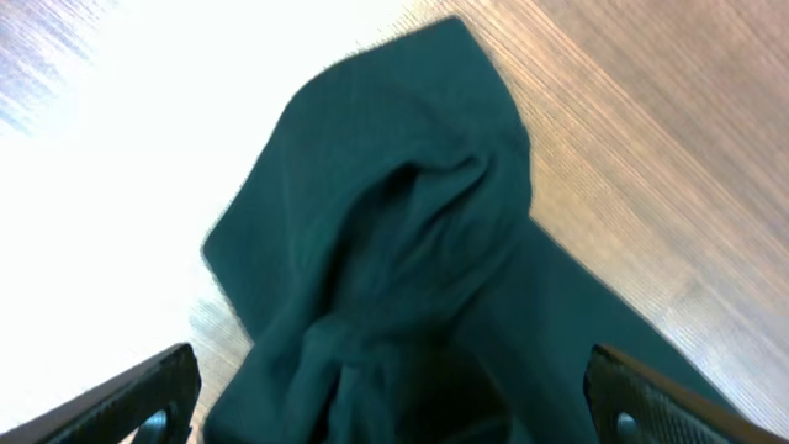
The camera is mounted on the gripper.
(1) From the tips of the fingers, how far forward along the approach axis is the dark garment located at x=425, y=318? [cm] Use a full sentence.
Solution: Projected onto the approach axis, the distance from the fingertips to the dark garment located at x=425, y=318 comes to 8.2 cm.
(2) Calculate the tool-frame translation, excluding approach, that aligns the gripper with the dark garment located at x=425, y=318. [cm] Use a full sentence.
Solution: The alignment correction needed for the dark garment located at x=425, y=318 in gripper coordinates is 1.5 cm right and 5.4 cm down.
